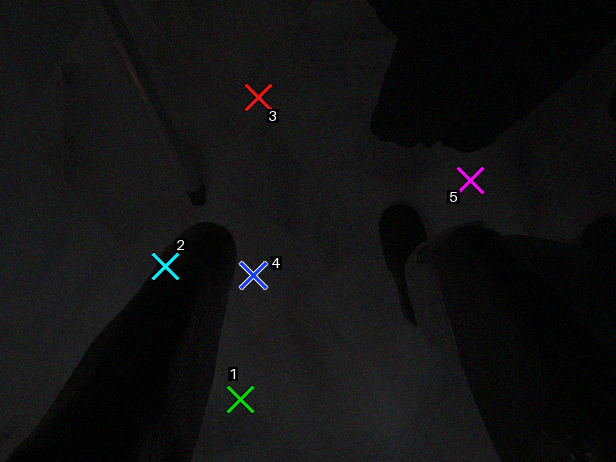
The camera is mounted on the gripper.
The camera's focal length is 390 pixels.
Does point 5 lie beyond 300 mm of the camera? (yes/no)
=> Yes.
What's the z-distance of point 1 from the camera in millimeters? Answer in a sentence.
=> Point 1 lies at roughly 645 mm from the camera.
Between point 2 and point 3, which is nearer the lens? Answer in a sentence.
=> Between point 3 and point 2, the one closer to the camera is point 2.
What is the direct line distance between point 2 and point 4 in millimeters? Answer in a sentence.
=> From point 2 to point 4 it is 561 mm.
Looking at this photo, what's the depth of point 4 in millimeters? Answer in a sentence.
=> From the lens, point 4 is about 629 mm away.
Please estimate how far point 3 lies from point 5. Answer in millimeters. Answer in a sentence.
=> Going straight from point 3 to point 5 covers 347 mm.
